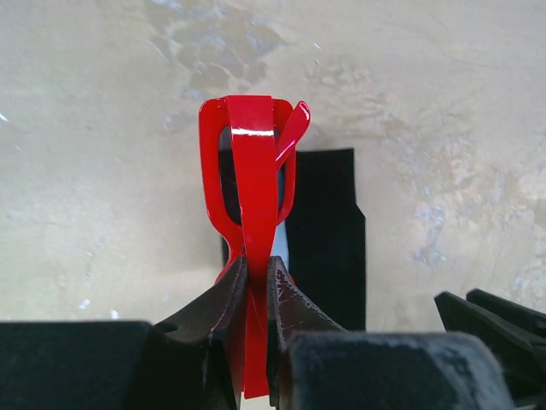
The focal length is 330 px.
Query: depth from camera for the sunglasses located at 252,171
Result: I'd estimate 0.132 meters.
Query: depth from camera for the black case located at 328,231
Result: I'd estimate 0.264 meters.
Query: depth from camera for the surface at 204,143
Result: I'd estimate 0.148 meters.
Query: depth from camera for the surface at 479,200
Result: I'd estimate 0.318 meters.
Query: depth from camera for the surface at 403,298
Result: I'd estimate 0.304 meters.
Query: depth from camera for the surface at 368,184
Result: I'd estimate 0.289 meters.
